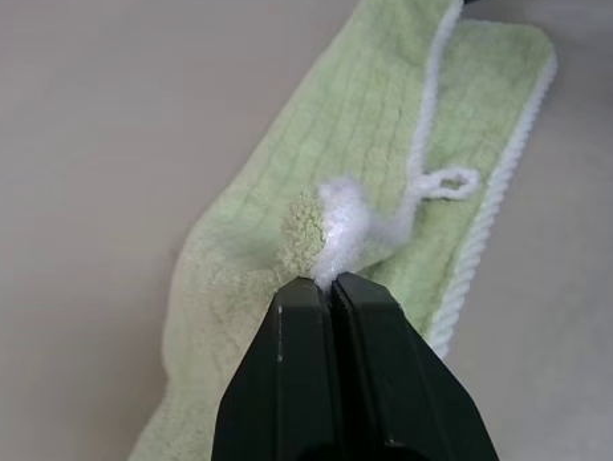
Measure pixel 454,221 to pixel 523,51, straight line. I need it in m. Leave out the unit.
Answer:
0.164
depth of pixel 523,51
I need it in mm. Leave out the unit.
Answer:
366
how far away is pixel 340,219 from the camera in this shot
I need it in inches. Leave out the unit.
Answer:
3.8
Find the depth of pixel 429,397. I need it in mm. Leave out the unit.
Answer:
64
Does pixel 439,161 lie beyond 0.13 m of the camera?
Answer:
yes
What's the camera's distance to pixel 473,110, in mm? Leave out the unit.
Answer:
325
